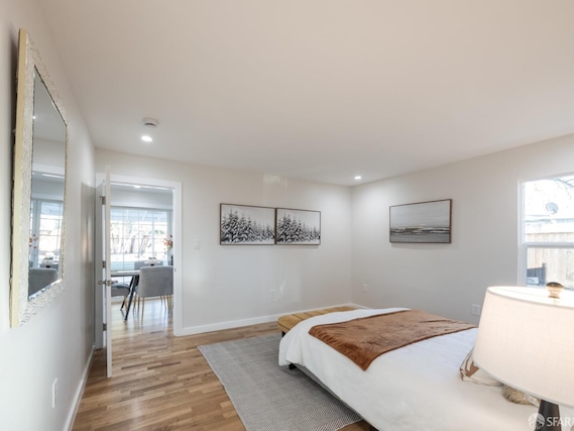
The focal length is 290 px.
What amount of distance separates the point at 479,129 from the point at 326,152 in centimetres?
153

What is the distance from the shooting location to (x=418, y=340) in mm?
2219

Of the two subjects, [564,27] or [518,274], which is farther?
[518,274]

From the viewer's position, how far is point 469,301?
12.2 feet

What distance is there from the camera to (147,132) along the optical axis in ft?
9.44

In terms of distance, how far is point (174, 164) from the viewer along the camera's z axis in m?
3.89

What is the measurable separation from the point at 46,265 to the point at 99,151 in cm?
257

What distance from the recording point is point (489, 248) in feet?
11.7

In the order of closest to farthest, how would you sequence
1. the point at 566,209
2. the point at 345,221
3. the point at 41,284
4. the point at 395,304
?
the point at 41,284, the point at 566,209, the point at 395,304, the point at 345,221

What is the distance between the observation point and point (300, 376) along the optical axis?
2.77 m

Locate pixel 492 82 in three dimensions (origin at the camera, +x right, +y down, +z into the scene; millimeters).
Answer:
(1369, -890, 2001)

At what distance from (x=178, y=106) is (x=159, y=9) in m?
1.02

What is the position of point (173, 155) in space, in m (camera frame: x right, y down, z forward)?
(-1.48, -0.77, 3.67)

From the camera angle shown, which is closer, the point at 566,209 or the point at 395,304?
the point at 566,209

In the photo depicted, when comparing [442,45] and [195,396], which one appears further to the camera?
[195,396]

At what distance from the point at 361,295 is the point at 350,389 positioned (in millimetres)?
3420

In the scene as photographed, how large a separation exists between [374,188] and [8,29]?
491 centimetres

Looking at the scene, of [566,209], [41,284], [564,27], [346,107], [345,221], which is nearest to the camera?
[41,284]

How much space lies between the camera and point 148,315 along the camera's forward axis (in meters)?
4.88

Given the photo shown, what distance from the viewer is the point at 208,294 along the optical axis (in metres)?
4.07

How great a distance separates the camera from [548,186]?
10.5 feet

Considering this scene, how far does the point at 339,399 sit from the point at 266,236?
2.71 m

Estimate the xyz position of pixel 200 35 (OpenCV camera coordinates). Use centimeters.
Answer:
(-47, -96, 152)
